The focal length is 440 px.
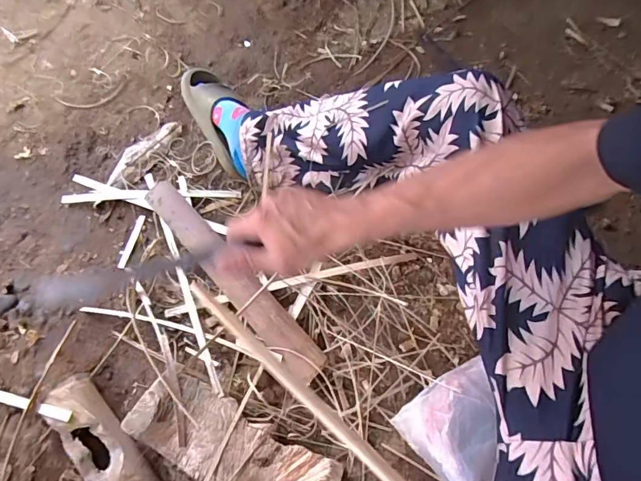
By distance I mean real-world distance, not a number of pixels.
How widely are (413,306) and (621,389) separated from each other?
382 millimetres

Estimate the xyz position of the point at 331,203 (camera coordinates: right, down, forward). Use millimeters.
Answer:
(10, -36, 420)

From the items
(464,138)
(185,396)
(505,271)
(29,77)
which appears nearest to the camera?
(505,271)

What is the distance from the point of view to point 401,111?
1.908 feet

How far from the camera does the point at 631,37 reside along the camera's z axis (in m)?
0.999

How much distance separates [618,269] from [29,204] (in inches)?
36.77

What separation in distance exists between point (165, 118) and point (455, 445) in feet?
2.515

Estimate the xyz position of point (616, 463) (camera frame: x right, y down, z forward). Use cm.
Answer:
(22.9, 17.2, 35.7)

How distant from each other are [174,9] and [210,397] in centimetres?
87.4

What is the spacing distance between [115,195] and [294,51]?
1.641ft

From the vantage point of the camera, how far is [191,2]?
3.219 ft

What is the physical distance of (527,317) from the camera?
1.519 feet

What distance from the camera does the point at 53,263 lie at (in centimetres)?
75.4

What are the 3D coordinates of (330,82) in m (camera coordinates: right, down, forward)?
(0.019, -0.344, 0.929)

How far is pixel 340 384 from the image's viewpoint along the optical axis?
673 mm

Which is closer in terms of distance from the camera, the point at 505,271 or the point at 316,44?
the point at 505,271

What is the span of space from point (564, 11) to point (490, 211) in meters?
0.905

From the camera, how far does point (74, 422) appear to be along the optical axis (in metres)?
0.608

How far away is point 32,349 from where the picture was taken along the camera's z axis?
0.685m

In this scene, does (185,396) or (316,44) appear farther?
(316,44)

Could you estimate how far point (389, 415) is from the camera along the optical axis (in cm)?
65.6

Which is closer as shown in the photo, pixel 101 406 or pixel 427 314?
pixel 101 406

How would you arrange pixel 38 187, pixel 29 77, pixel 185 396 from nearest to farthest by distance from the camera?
pixel 185 396 < pixel 38 187 < pixel 29 77
